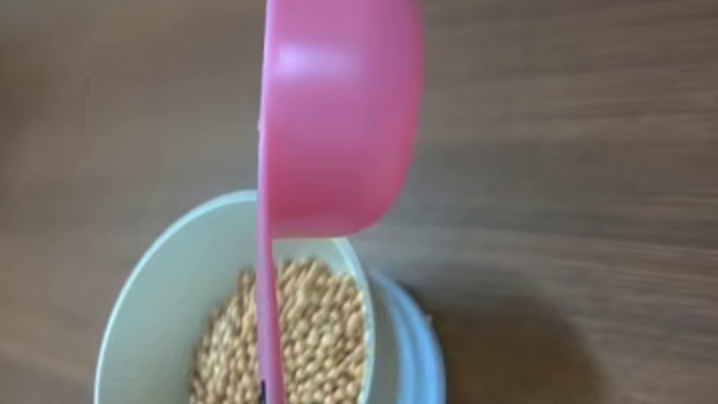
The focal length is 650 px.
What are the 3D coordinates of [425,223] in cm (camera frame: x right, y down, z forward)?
(3.7, 1.3, 38.5)

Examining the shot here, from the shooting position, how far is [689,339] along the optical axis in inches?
11.56

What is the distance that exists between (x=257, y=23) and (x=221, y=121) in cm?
8.8

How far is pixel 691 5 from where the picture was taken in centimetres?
35.7

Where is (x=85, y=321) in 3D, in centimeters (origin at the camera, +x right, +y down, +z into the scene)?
(-23.0, 9.9, 51.7)

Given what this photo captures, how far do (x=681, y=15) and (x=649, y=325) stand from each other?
0.530 ft

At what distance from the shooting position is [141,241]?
0.52 metres

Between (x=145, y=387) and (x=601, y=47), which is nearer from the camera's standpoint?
(x=145, y=387)

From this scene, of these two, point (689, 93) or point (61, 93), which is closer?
point (689, 93)

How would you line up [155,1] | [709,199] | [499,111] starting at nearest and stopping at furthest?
[709,199], [499,111], [155,1]

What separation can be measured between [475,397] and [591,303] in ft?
0.24

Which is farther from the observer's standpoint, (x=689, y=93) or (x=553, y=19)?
(x=553, y=19)

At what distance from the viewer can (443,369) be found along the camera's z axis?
33.5cm

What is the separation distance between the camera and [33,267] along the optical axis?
589mm

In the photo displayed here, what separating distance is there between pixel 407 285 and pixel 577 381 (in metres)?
0.11

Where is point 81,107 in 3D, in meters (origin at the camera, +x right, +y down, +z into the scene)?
(-0.285, -0.097, 0.647)

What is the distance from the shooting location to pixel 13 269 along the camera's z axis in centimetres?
60.7

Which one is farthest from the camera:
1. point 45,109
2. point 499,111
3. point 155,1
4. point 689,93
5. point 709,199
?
point 45,109

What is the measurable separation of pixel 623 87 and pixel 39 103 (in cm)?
60.5

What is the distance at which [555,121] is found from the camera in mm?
369

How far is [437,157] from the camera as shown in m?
0.40

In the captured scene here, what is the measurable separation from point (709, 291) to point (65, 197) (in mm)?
534

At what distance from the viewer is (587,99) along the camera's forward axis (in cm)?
36.5
